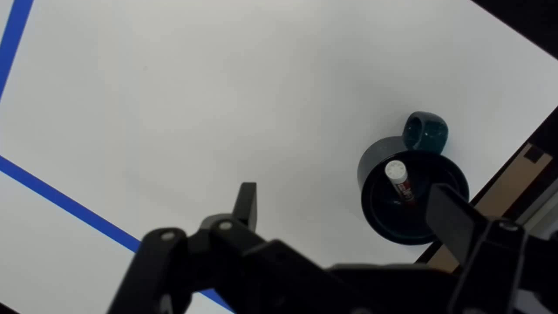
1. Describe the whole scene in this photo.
A white surface with strips of blue tape on the left is seen from a wrist or gripper camera. On the right is a round, dark container with a white-capped item inside and a small dark teal object next to it. Black gripper parts fill much of the bottom edge.
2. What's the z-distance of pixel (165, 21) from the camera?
The camera is separated from pixel (165, 21) by 39.5 centimeters.
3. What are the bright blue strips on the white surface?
They look like strips of blue tape.
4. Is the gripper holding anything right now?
No, the gripper's fingers are apart and nothing appears to be held between them.
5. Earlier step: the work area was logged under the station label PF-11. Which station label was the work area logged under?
The work area was logged under station label PF-11.
